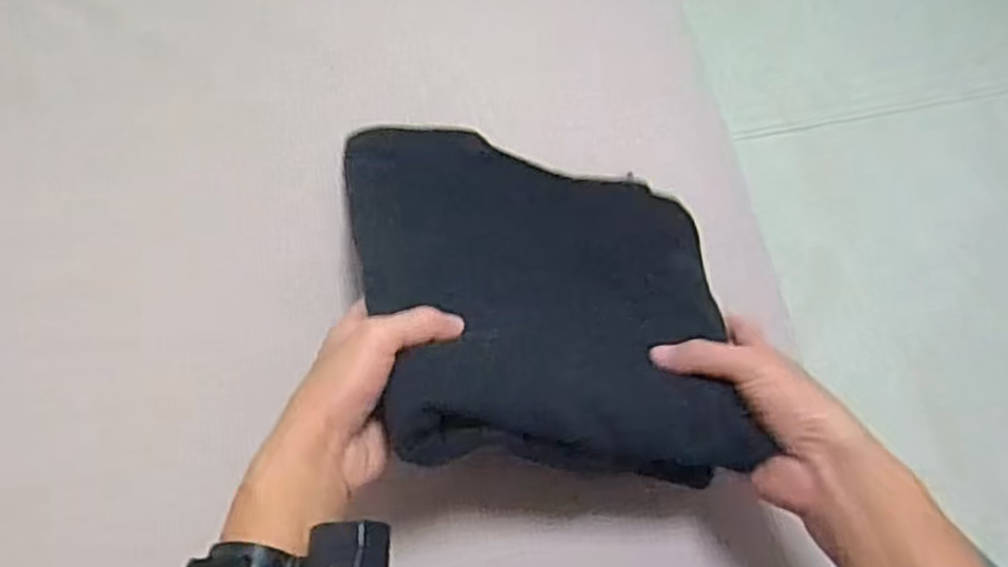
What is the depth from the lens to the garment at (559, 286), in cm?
51.7
